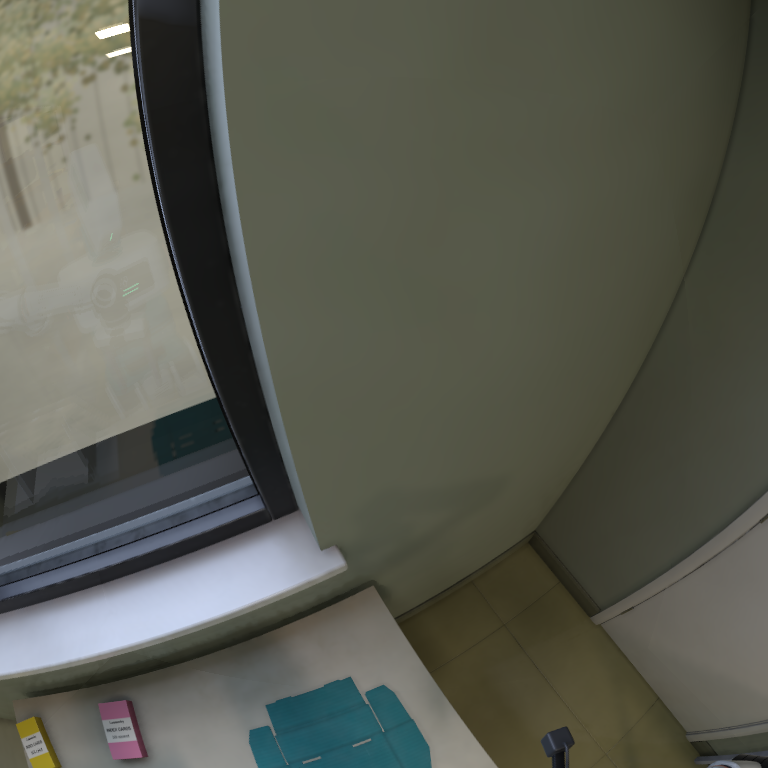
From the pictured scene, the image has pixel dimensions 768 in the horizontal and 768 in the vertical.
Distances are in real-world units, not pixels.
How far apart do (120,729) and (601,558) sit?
62.86 inches

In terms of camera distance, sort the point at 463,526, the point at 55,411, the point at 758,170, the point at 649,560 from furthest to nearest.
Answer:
the point at 55,411, the point at 649,560, the point at 463,526, the point at 758,170

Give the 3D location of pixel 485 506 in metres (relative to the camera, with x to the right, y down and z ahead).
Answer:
(0.243, 0.293, 0.883)

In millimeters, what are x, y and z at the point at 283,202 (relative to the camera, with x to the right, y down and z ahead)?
(-65, -118, 230)

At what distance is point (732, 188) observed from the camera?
0.515m

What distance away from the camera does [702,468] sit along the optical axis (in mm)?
795

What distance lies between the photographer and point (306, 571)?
558 mm

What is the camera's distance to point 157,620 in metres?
0.468

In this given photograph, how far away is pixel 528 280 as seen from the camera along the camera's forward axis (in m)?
0.413

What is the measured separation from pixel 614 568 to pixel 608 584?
0.358ft

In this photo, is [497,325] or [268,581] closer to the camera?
[497,325]

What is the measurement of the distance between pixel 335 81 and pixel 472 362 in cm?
34.1

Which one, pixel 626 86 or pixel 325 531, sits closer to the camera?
pixel 626 86

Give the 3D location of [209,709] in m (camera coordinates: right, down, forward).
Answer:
(-0.344, 0.641, 0.525)

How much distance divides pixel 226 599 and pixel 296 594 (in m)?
0.186

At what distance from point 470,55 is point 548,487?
1.194 meters

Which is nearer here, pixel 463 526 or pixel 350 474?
pixel 350 474

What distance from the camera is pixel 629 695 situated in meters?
1.061

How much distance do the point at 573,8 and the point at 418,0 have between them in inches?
6.75

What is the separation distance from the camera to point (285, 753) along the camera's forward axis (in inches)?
18.82

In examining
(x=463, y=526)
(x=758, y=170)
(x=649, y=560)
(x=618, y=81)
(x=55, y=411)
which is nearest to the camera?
(x=618, y=81)

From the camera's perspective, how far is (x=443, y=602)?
146.8 cm

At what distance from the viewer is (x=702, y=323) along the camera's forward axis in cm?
70.6
